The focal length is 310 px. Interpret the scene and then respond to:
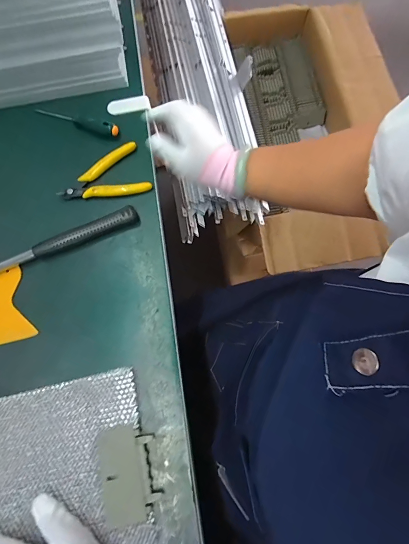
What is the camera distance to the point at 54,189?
43.0 centimetres

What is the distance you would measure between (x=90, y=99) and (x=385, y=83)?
2.129 ft

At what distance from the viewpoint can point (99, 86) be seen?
0.473 m

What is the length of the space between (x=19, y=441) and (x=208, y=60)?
731 millimetres

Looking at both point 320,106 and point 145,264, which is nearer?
point 145,264

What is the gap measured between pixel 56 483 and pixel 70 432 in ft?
0.151

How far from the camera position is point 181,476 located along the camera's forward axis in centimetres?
32.4

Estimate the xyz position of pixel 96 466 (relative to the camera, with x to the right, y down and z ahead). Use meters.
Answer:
(-0.110, 0.198, 0.326)

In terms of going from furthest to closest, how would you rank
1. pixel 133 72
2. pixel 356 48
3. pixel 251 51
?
pixel 251 51 > pixel 356 48 > pixel 133 72

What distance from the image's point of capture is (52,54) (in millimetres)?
422

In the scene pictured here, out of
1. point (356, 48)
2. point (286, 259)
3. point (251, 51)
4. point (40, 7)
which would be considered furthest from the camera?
point (251, 51)

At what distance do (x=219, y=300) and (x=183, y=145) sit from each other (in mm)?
256

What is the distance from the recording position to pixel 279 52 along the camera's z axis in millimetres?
816

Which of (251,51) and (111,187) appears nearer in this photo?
(111,187)

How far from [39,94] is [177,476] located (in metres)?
0.545

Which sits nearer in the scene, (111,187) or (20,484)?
(20,484)

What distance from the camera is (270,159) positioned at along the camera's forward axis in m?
0.359

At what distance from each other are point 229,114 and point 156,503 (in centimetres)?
62.1

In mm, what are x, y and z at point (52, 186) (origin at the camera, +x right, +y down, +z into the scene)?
(-210, -119, 432)

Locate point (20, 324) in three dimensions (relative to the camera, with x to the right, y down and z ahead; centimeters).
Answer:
(-21.8, 6.2, 37.6)

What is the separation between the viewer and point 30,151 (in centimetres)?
45.3

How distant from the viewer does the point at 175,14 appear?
0.697 metres

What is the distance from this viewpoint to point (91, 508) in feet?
1.036
